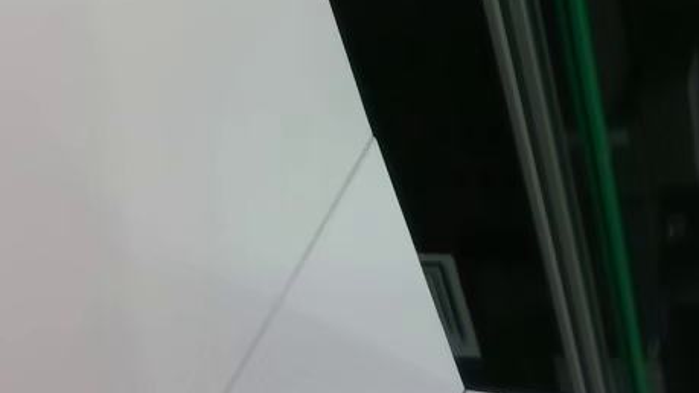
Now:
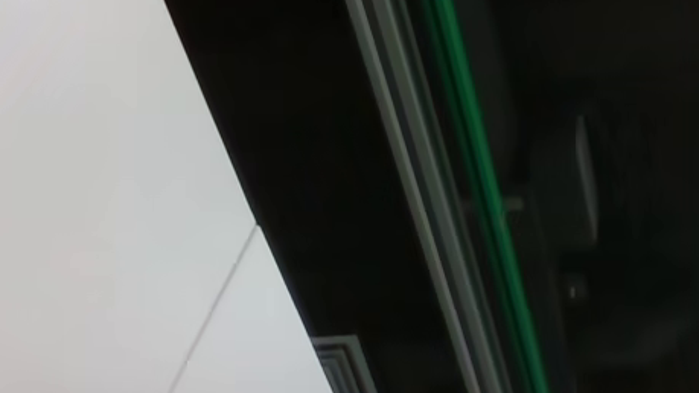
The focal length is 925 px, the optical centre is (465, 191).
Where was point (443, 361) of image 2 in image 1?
[536, 286]
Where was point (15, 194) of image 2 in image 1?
[167, 92]
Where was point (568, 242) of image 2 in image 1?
[670, 179]
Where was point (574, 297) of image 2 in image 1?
[673, 236]
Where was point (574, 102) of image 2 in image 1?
[689, 36]
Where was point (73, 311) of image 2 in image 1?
[212, 202]
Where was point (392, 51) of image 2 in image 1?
out of view
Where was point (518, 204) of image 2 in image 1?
[623, 138]
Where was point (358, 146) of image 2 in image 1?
[466, 70]
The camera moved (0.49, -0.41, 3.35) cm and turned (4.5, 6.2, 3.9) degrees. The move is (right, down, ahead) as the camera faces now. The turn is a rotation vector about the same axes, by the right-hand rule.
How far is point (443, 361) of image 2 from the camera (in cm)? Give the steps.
Match in image 1: (536, 286)
Lens distortion: small
Without the rotation = (536, 286) rotated by (-4.5, -6.2, -3.9) degrees = (445, 358)
Disparity in y = 358 − 361 = -3 px, too small to triangulate
Depth by eye ≈ 319.7 cm
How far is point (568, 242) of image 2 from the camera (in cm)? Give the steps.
Match in image 1: (670, 179)
Lens distortion: small
Without the rotation = (670, 179) rotated by (-4.5, -6.2, -3.9) degrees = (569, 241)
Disparity in x = 569 − 568 = 1 px, too small to triangulate
Depth by eye ≈ 296.9 cm
